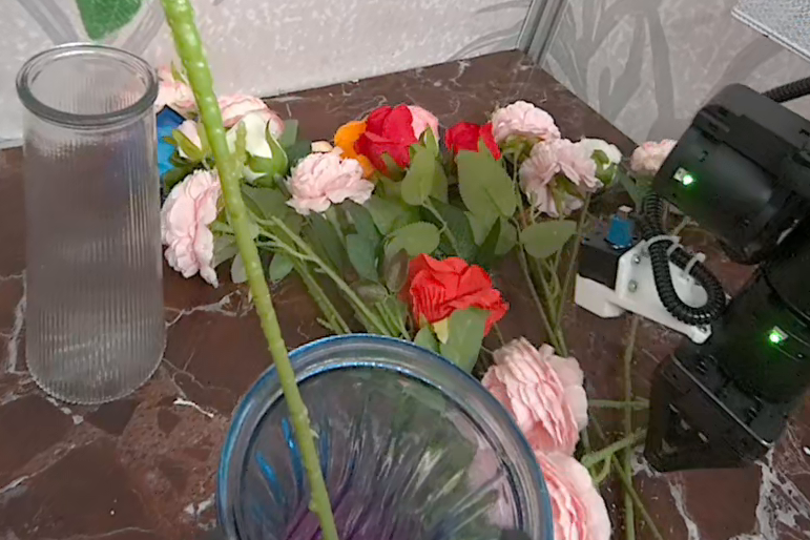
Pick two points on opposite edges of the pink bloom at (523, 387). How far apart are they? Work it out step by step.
Real size ~ 7.1 cm
Opposite edges: (488, 370), (586, 419)
Size in the image = sqrt((586 - 488)**2 + (419 - 370)**2) = 110 px
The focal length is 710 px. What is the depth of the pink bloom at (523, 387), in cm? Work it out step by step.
Depth = focal length * real size / size in the image = 710 * 7.1 / 110 = 45.8 cm
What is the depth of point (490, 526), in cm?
22.6
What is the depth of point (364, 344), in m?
0.245
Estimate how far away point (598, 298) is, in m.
0.464
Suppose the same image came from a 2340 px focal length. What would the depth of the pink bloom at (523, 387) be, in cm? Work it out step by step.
Depth = focal length * real size / size in the image = 2340 * 7.1 / 110 = 151.0 cm
